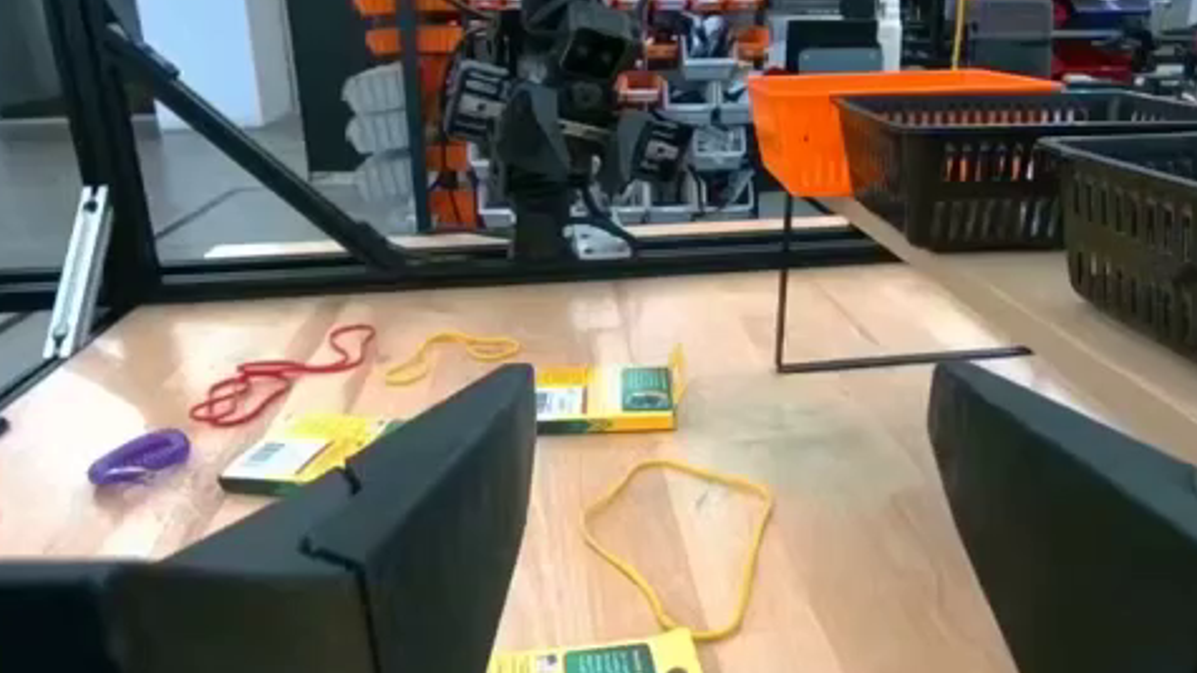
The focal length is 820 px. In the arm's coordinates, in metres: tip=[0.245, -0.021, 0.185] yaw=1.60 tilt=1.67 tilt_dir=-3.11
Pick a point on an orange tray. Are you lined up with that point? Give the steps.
Orange tray: pixel (795, 112)
Going straight down, the gripper lands: below the image
Gap right in the image ≈ 0.063 m
Gap up in the image ≈ 0.340 m
Image right, in the arm's axes = (cos(yaw), sin(yaw)) = (cos(1.60), sin(1.60)) = (-0.029, 1.000)
Image up, in the arm's axes = (-sin(yaw), cos(yaw)) = (-1.000, -0.029)
Move = gap right · image right + gap up · image up = 0.063 · (-0.029, 1.000) + 0.340 · (-1.000, -0.029) = (-0.342, 0.053) m
New position = tip + move = (0.245, -0.021) + (-0.342, 0.053) = (-0.097, 0.032) m
Length of the move = √((-0.342)² + 0.053²) = 0.346 m
Lined up (within 0.02 m)? 0.346 ≥ 0.02, so no
